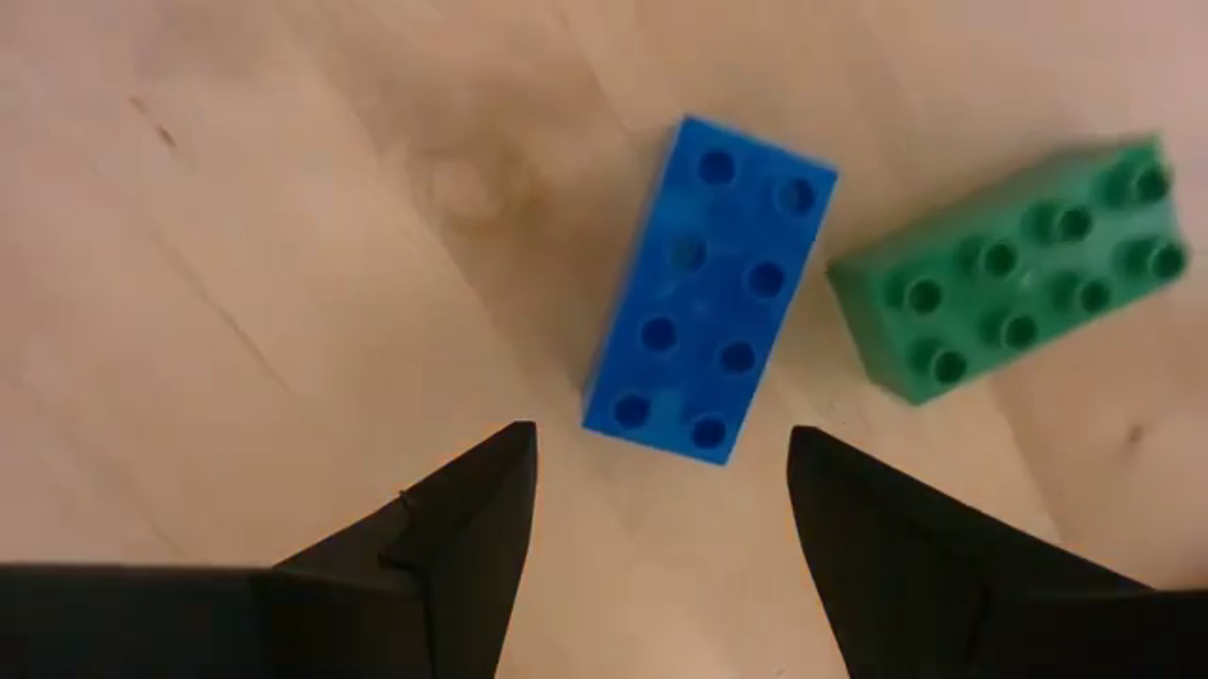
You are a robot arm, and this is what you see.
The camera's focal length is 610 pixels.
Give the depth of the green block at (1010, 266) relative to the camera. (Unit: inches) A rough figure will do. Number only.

5

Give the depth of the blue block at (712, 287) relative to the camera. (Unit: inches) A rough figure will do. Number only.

5

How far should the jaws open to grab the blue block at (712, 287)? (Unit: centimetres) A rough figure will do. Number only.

3

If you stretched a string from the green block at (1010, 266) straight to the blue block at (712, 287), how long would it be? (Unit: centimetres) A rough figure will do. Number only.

6

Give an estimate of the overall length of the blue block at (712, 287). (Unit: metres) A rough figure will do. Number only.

0.06

